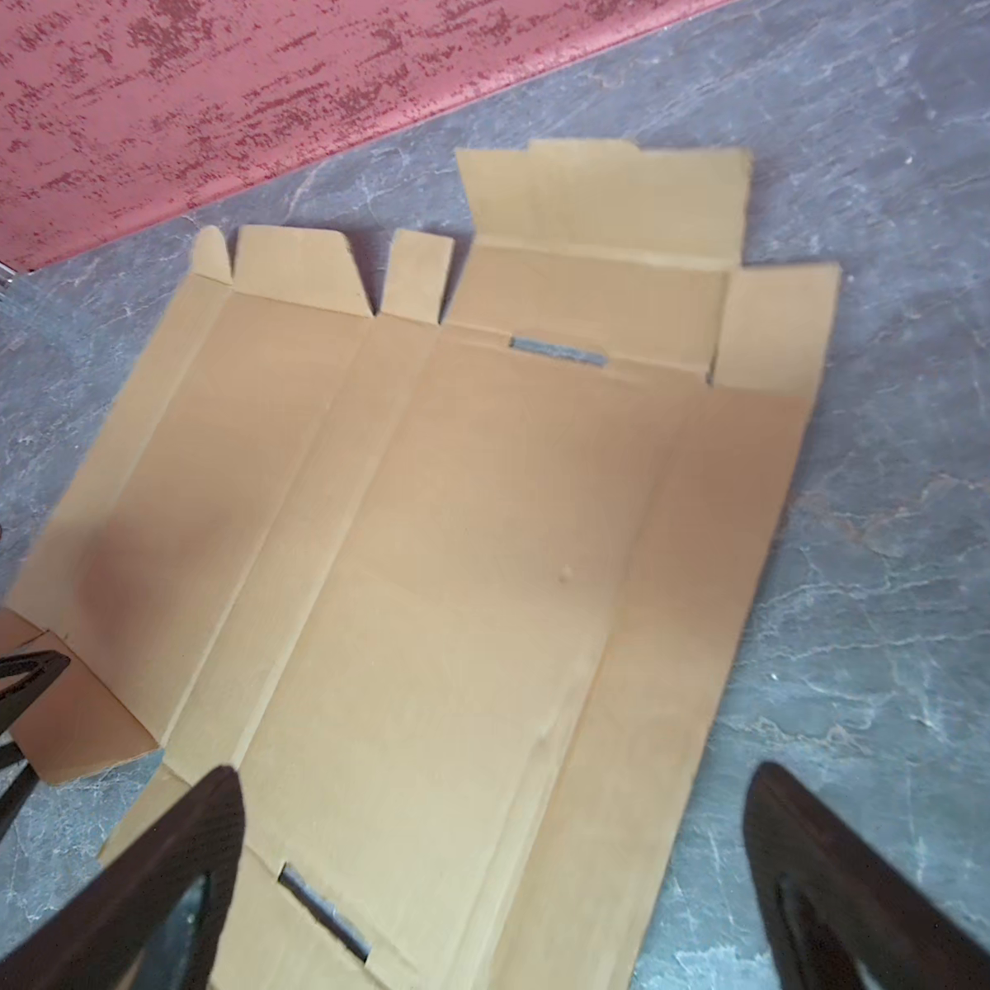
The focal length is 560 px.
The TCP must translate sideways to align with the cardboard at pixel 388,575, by 2 in left.
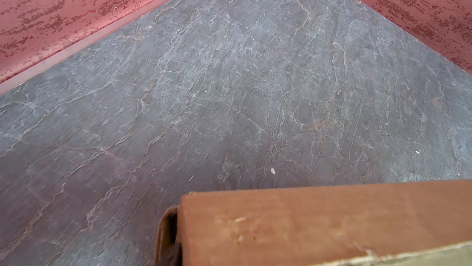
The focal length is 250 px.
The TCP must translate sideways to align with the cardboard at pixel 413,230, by 3 in right.
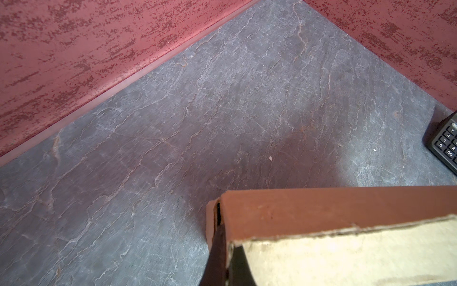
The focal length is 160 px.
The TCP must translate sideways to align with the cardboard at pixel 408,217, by 4 in right.
